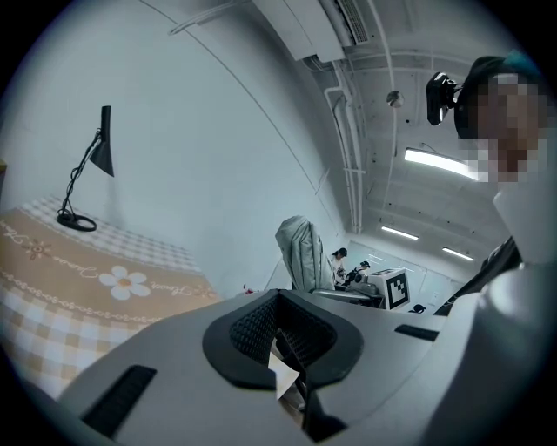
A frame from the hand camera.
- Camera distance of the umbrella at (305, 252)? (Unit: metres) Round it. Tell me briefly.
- The distance from the camera to the umbrella at (305, 252) is 0.2 meters.
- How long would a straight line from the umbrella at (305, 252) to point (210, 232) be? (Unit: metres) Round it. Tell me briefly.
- The estimated distance from point (210, 232) to the umbrella at (305, 252) is 1.1 meters.
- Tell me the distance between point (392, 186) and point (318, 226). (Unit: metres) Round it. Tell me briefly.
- The straight-line distance between point (392, 186) and point (318, 226) is 2.6 meters.
